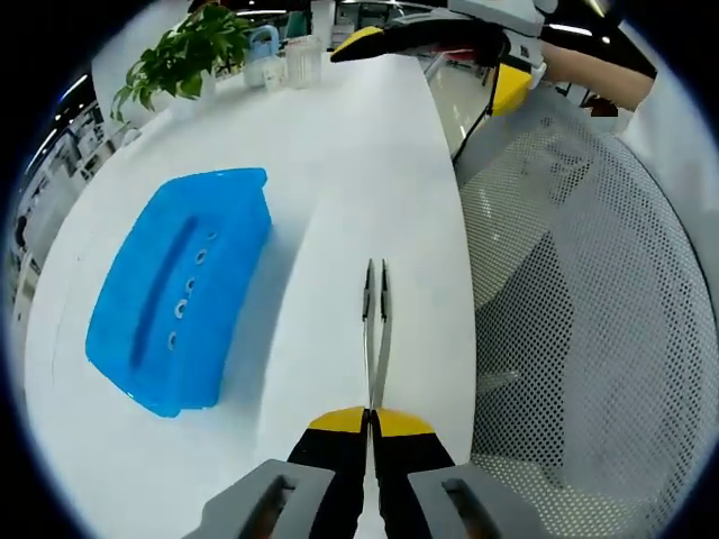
How far back from the lens is point <338, 377>? No need to be exact.
Roughly 0.14 m
Give me the depth of the white table near <338, 147>. No need to be exact.
Roughly 0.25 m
Need to know the nearer one: point <249, 375> or point <447, 153>.
Point <249, 375>
